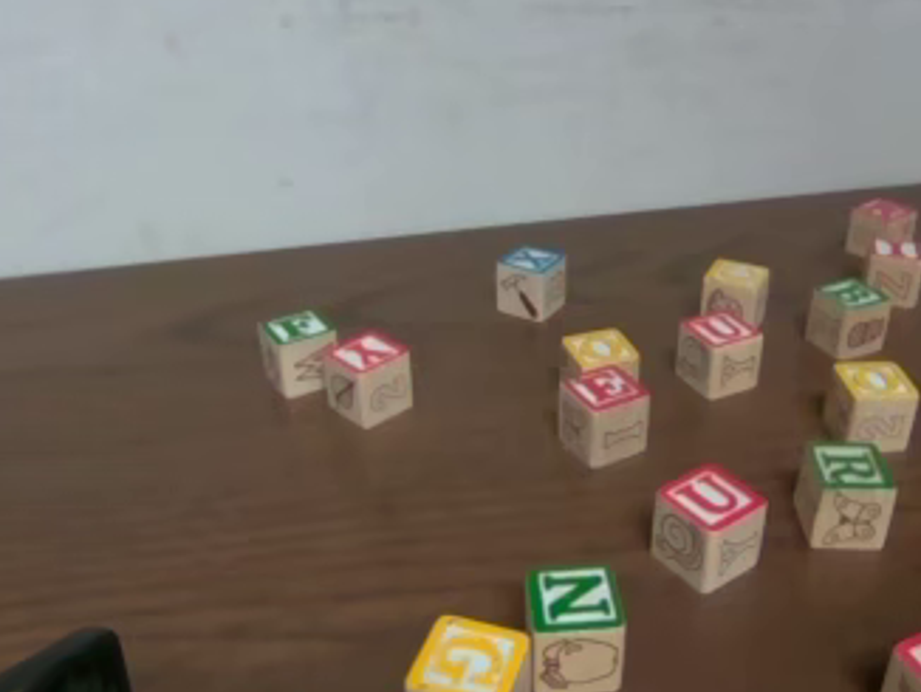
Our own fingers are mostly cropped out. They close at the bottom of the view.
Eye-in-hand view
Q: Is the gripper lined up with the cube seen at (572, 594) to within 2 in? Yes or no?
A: no
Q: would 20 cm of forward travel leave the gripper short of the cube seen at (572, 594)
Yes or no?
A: no
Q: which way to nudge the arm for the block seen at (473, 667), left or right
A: The answer is left.
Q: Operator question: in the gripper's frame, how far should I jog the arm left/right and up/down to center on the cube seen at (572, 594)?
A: To center the cube seen at (572, 594) on the tool axis, the gripper moves 1.5 cm to the right and 12.5 cm down.
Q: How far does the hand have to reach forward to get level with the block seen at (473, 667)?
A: Estimated 13.1 cm.
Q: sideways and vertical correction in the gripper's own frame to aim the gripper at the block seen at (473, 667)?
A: Go 1.5 cm to the left and 12.8 cm down.
